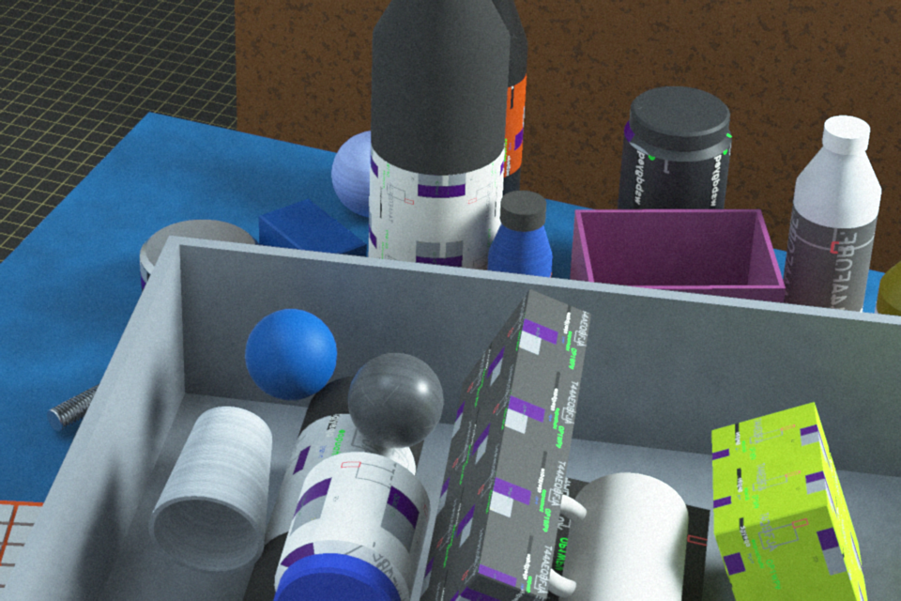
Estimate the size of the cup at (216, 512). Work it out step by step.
True size ≈ 9.6 cm
Opposite edges: (189, 569), (261, 419)
Apparent size = √((261 - 189)² + (569 - 419)²) = 166 px
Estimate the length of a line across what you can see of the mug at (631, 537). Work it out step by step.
True size ≈ 6.6 cm
Opposite edges: (568, 537), (686, 537)
Apparent size = 686 - 568 = 118 px
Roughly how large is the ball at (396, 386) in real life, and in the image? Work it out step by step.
True size ≈ 5.6 cm
Opposite edges: (396, 353), (396, 448)
Apparent size = 448 - 353 = 95 px
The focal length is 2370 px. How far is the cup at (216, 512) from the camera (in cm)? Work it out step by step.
Depth = focal length × true size / apparent size = 2370 × 9.6 / 166 = 137.1 cm
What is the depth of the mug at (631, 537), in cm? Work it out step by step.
Depth = focal length × true size / apparent size = 2370 × 6.6 / 118 = 132.6 cm
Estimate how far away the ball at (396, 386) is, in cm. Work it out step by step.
Depth = focal length × true size / apparent size = 2370 × 5.6 / 95 = 139.7 cm
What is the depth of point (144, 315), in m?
1.44
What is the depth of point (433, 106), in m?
1.49
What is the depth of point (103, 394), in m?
1.37
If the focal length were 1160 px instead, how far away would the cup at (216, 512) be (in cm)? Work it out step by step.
Depth = focal length × true size / apparent size = 1160 × 9.6 / 166 = 67.1 cm
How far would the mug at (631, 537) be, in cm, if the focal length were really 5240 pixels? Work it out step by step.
Depth = focal length × true size / apparent size = 5240 × 6.6 / 118 = 293.1 cm
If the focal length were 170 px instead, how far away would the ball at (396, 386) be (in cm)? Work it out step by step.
Depth = focal length × true size / apparent size = 170 × 5.6 / 95 = 10.0 cm
